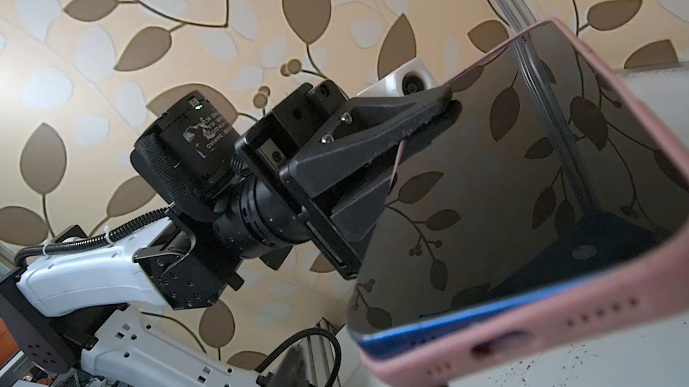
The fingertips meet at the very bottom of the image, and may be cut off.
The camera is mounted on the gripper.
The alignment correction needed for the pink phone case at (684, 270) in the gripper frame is 4.5 centimetres to the right and 5.3 centimetres up.
